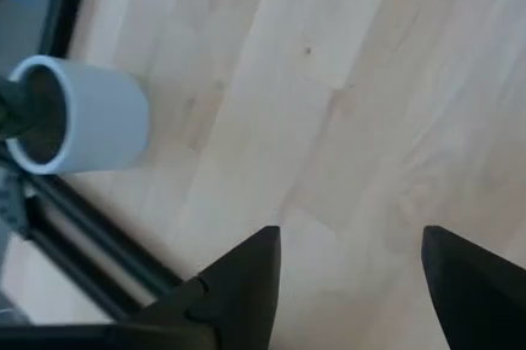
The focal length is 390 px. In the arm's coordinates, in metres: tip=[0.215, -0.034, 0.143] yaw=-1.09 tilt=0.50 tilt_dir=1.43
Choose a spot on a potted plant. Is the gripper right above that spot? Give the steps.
Potted plant: at (68, 110)
Going straight down, the gripper lands at: (434, 192)
Gap right in the image ~ -0.261 m
Gap up in the image ~ 0.059 m
Image right, in the arm's axes = (cos(yaw), sin(yaw)) = (cos(-1.09), sin(-1.09)) = (0.462, -0.887)
Image up, in the arm's axes = (-sin(yaw), cos(yaw)) = (0.887, 0.462)
Move = gap right * image right + gap up * image up = -0.261 * (0.462, -0.887) + 0.059 * (0.887, 0.462) = (-0.068, 0.259) m
New position = tip + move = (0.215, -0.034) + (-0.068, 0.259) = (0.147, 0.225) m
Distance to move = sqrt((-0.068)**2 + 0.259**2) = 0.268 m
Lined up (within 0.02 m)? 0.268 >= 0.02, so no
